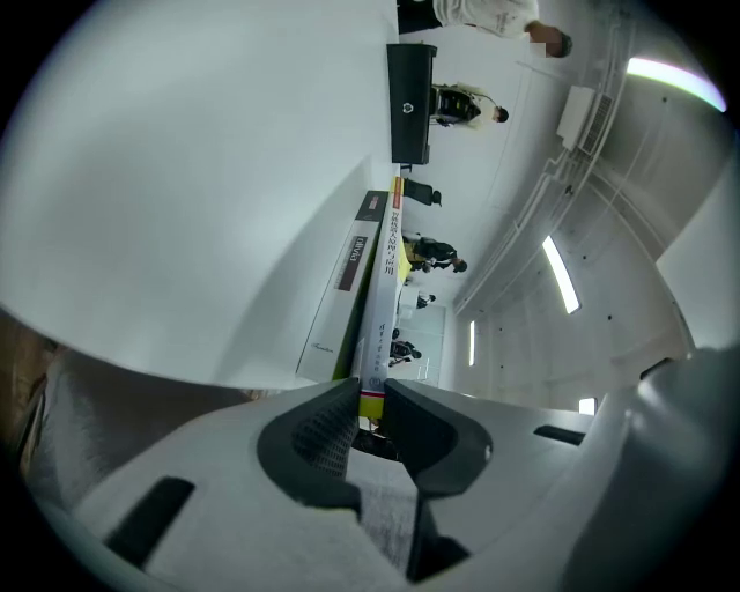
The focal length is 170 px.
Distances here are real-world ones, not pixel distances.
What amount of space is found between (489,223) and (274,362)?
4.288 meters

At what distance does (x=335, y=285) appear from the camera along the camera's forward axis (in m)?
0.161

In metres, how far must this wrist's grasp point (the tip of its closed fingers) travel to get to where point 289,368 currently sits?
0.074

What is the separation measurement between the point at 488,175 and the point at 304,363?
378.4cm

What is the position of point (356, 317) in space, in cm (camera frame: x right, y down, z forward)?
(-1.2, 2.2, 16.3)

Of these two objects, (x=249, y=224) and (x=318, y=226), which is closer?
(x=249, y=224)

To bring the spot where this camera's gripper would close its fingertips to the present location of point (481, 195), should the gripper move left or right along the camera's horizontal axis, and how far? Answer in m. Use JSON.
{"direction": "right", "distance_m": 2.128}

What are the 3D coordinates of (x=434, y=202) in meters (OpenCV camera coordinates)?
(1.050, -1.473, 2.542)

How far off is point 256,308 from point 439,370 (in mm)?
5390

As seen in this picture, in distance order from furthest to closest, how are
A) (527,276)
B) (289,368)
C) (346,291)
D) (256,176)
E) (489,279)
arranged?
1. (489,279)
2. (527,276)
3. (346,291)
4. (289,368)
5. (256,176)

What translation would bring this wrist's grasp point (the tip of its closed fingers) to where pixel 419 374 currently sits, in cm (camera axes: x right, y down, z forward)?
(138.1, 218.5, 440.2)

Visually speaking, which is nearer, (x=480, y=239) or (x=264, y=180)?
(x=264, y=180)

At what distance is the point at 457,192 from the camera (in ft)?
9.322

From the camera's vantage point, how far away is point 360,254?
17.3 cm

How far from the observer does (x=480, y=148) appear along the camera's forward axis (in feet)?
6.763

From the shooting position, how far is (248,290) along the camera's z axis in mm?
81

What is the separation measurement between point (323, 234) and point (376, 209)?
0.094 meters

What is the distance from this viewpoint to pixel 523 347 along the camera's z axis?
2.949 m

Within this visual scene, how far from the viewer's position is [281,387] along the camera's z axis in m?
0.117

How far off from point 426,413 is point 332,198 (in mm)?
171

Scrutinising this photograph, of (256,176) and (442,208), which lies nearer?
(256,176)

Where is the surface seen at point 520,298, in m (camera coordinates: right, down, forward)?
(3.579, 0.120, 3.361)

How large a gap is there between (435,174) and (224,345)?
363.4 centimetres

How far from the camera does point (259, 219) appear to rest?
0.076 metres

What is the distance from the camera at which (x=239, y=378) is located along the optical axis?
0.079 m

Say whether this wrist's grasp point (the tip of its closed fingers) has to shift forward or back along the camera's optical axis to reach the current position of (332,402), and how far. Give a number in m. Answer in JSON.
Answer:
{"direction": "back", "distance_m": 0.028}

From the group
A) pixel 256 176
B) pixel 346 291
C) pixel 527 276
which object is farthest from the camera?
pixel 527 276
